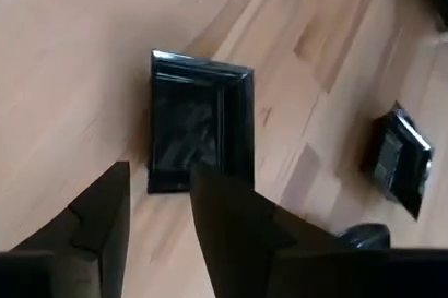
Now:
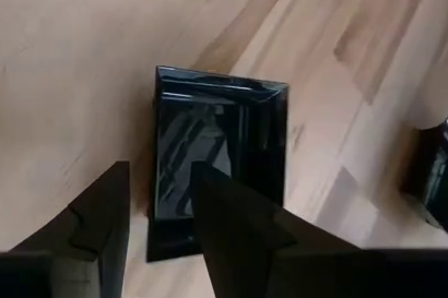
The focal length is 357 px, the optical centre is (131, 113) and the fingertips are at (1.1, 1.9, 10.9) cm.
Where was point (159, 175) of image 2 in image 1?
[156, 138]
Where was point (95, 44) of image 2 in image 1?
[107, 35]
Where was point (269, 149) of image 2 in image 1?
[243, 125]
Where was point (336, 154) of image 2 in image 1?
[300, 134]
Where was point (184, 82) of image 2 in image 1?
[173, 65]
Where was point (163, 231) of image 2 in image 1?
[159, 178]
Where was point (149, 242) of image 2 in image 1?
[149, 184]
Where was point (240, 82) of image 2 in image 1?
[218, 67]
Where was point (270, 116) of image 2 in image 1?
[242, 96]
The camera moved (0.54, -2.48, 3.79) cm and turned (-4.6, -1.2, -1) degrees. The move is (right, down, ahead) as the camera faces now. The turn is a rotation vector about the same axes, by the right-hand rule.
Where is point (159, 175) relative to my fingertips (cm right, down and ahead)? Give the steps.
In image 1: (156, 138)
Lens distortion: small
Corrected for the turn = (156, 138) rotated by (4.6, 1.2, 1) degrees = (163, 110)
Shift in y = 110 − 175 = -65 px
Pixels from centre = 110 − 113 = -3 px
Depth = (focal length × move down − pixels from centre × move ahead) / shift = (357 × (-2.48) − (-3) × 3.79) / (-65) = (-885.36 − (-11.37)) / (-65) = -873.99 / (-65) = 13.4 cm
Right of the camera = (x − centre x) × depth / focal length = (159 − 131) × 13.4 / 357 = 1.1 cm
Down from the camera = (y − centre y) × depth / focal length = (175 − 113) × 13.4 / 357 = 2.3 cm
Offset = (right, down, depth) − fingertips = (1.1, 2.3, 13.4) − (1.1, 1.9, 10.9) = (0.0, 0.4, 2.5) cm
If I closed now, would that point be between the fingertips? no
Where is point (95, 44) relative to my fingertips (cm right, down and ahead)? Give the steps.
In image 1: (107, 35)
Lens distortion: small
Corrected for the turn = (107, 35) rotated by (4.6, 1.2, 1) degrees = (116, 4)
Shift in y = 4 − 44 = -40 px
Pixels from centre = 4 − 113 = -109 px
Depth = (focal length × move down − pixels from centre × move ahead) / shift = (357 × (-2.48) − (-109) × 3.79) / (-40) = (-885.36 − (-413.11)) / (-40) = -472.25 / (-40) = 11.8 cm
Right of the camera = (x − centre x) × depth / focal length = (95 − 131) × 11.8 / 357 = -1.2 cm
Down from the camera = (y − centre y) × depth / focal length = (44 − 113) × 11.8 / 357 = -2.3 cm
Offset = (right, down, depth) − fingertips = (-1.2, -2.3, 11.8) − (1.1, 1.9, 10.9) = (-2.3, -4.2, 0.9) cm
If I closed now, would that point be between the fingertips? no
